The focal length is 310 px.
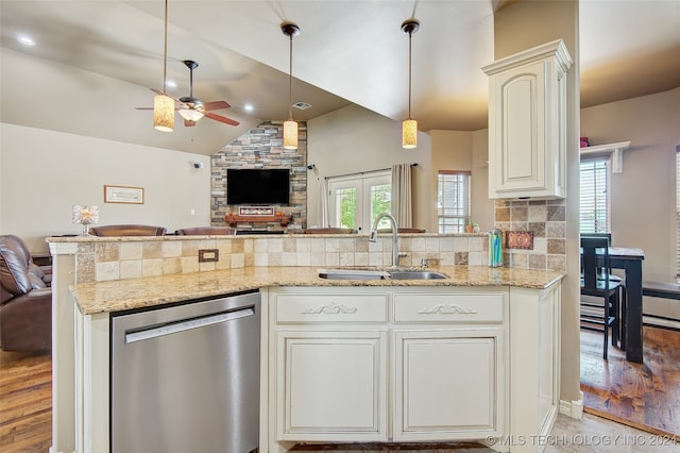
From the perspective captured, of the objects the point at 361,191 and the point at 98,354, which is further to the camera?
the point at 361,191

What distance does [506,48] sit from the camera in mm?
2068

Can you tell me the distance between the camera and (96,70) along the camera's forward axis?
4543 millimetres

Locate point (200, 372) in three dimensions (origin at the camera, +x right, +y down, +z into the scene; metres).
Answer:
(-0.57, 0.59, 1.27)

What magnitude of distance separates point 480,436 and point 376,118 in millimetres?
5307

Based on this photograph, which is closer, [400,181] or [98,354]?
[98,354]

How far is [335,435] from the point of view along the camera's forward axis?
4.90 feet

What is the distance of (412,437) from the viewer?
4.91 feet

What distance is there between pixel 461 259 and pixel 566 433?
1060 mm

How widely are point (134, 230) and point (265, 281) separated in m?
2.60

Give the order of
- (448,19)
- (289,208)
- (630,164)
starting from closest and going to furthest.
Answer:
1. (448,19)
2. (630,164)
3. (289,208)

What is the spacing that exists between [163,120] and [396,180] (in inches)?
152

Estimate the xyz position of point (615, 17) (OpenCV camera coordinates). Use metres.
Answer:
(2.02, -1.53, 2.29)

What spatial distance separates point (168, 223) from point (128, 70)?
290 centimetres

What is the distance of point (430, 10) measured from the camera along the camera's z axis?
2.29 m

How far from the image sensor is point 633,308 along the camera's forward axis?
2496 mm

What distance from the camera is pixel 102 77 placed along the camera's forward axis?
4707mm

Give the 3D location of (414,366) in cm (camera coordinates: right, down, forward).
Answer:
(36, 66, 149)

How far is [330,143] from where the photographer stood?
656cm

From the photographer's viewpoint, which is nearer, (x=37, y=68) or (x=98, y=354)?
(x=98, y=354)

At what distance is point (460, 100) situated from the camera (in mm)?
3955

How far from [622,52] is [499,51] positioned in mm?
1607

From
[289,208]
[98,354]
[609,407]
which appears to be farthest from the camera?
[289,208]
